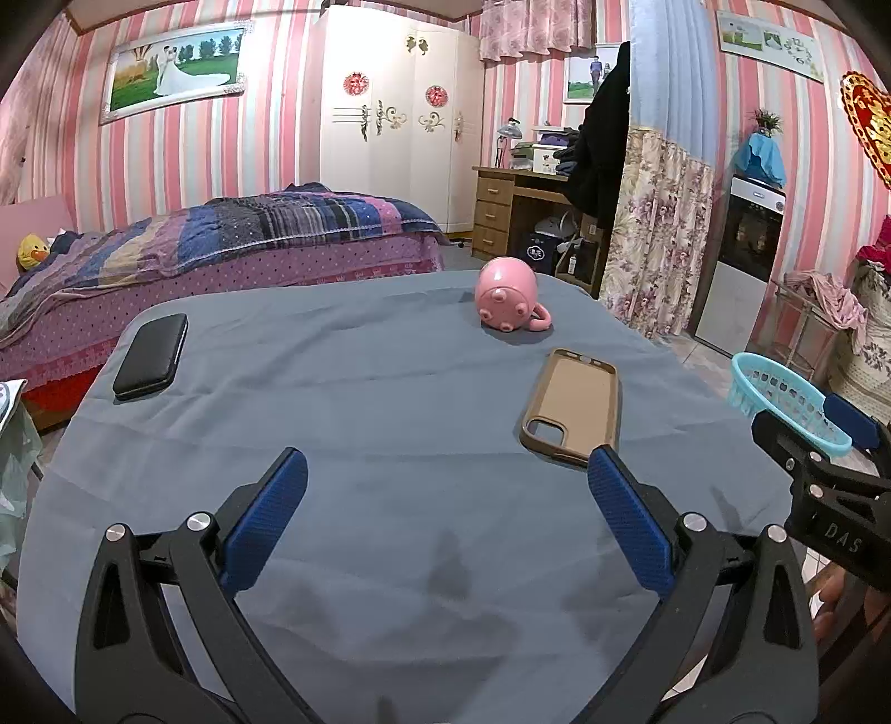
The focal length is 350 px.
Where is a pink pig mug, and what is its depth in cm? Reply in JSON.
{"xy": [507, 295], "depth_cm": 38.2}
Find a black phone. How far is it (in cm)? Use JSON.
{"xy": [151, 362], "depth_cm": 27.3}
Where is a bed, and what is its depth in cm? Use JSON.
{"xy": [212, 245], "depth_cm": 90.5}
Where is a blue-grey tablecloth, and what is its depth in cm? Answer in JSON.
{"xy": [357, 401], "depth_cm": 28.0}
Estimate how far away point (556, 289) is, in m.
0.550
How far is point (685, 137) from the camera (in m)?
0.962
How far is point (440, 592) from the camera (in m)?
0.149
